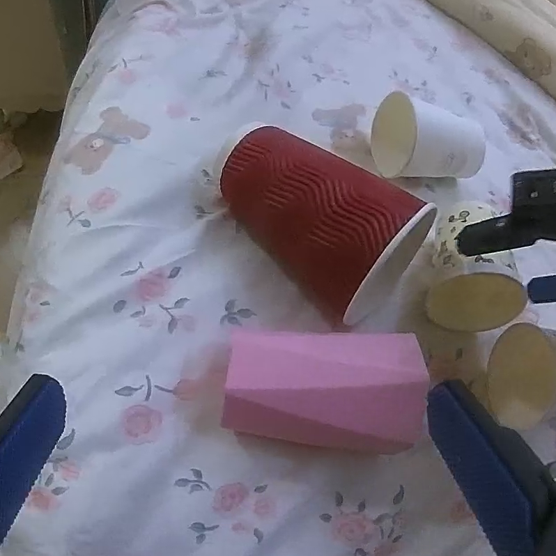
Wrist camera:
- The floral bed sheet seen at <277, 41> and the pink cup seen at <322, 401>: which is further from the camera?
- The floral bed sheet.
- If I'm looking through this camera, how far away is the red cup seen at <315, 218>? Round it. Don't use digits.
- Nine inches.
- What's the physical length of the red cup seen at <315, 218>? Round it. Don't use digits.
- Five inches.
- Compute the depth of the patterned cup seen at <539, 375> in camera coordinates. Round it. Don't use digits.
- Eight inches.
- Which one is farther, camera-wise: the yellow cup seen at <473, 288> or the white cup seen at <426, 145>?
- The white cup.
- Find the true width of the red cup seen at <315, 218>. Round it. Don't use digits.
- Three inches.
